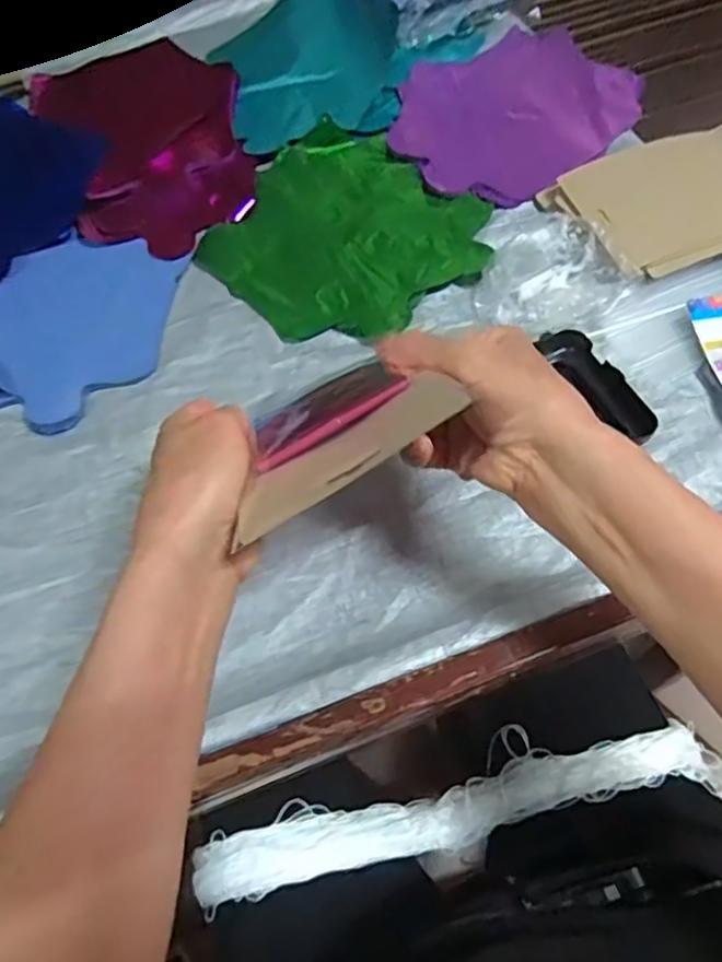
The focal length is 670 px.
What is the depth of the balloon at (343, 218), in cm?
60.9
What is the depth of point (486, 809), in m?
0.51
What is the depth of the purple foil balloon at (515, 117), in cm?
67.4
